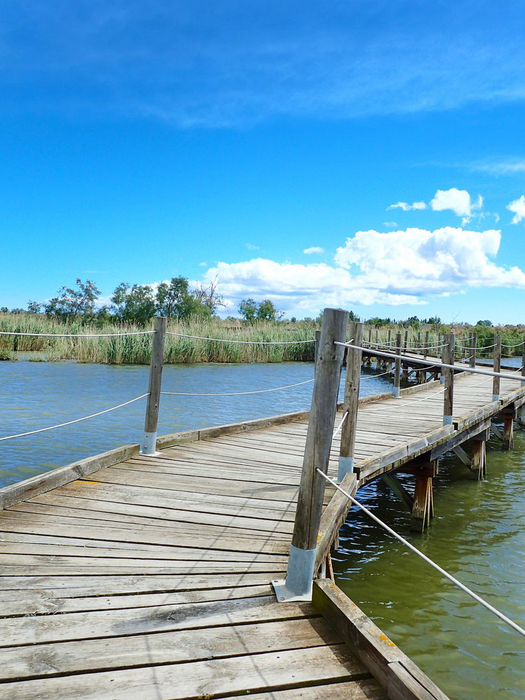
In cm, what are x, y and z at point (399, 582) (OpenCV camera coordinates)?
(109, 187, 441)

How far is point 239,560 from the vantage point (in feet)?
9.38

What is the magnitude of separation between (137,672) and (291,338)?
24518mm

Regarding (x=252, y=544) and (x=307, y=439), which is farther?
(x=252, y=544)

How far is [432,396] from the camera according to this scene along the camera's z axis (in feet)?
34.0

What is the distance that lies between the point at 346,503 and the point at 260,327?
23172 millimetres

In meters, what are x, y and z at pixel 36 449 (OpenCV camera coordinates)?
(-3.37, 1.49, 8.19)

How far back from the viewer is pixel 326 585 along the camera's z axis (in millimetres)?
2484

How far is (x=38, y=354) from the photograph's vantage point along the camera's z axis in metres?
21.6

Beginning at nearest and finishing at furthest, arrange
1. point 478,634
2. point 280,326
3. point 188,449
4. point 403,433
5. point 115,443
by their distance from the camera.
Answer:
point 478,634 < point 188,449 < point 403,433 < point 115,443 < point 280,326

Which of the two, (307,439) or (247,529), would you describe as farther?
(247,529)

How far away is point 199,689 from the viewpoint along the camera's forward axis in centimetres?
183

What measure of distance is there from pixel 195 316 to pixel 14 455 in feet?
72.0

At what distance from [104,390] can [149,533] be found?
11.5 metres

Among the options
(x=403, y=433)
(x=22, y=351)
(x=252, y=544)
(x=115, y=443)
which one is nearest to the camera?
(x=252, y=544)

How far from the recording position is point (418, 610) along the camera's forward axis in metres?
3.93

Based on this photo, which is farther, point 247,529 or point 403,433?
point 403,433

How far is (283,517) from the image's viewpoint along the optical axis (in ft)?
11.7

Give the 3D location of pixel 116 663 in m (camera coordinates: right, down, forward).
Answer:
(-0.52, 1.12, 1.95)

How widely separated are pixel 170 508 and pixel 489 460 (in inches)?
293

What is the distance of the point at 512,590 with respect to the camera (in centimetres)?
433

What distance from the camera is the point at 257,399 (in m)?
13.8

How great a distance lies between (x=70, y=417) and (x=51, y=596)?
27.2 feet
